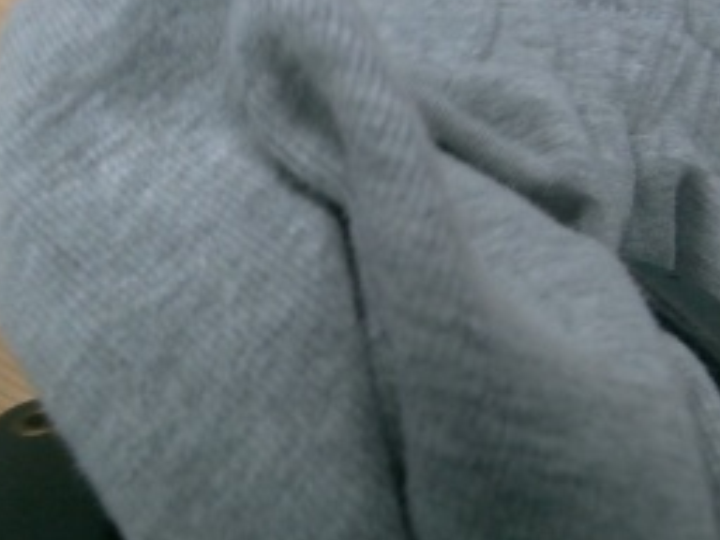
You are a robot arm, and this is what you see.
Of the spot at pixel (248, 265) and the spot at pixel (524, 57), the one farther from the camera is the spot at pixel (524, 57).
In the real scene, the spot at pixel (521, 341) and the spot at pixel (215, 144) are separated by 37 mm, point to point.
A straight line from the spot at pixel (248, 265) to the spot at pixel (7, 257) would be 26 mm long.
In this image, the depth of the spot at pixel (66, 350) is roughly 61 mm.
The range from the camera to the spot at pixel (215, 144) is 64 mm.
The distance of the spot at pixel (524, 57) from the spot at pixel (687, 440) is about 65 mm.
